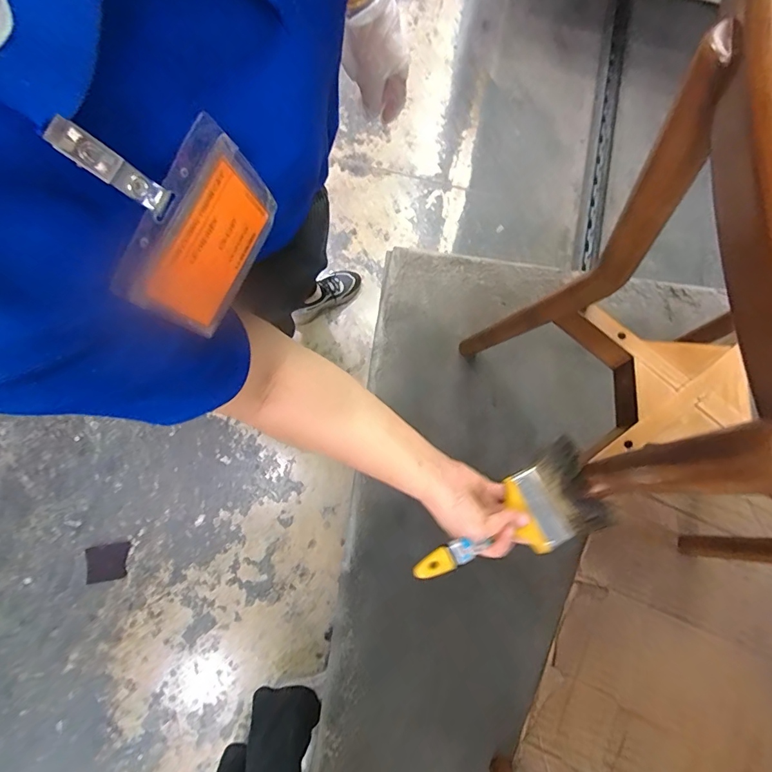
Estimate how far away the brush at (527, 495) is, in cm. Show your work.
Edges: (412, 568), (585, 484)
Real size across the line of sight: about 22.4 cm
Apparent size = sqrt((585 - 412)^2 + (568 - 484)^2) = 192 px
Focal length: about 430 px
Depth = focal length * real size / apparent size = 430 * 22.4 / 192 = 50.2 cm
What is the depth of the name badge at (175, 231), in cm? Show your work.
Edges: (55, 116), (210, 336)
Real size across the line of sight: about 13.9 cm
Apparent size = sqrt((210 - 55)^2 + (336 - 116)^2) = 269 px
Depth = focal length * real size / apparent size = 430 * 13.9 / 269 = 22.2 cm
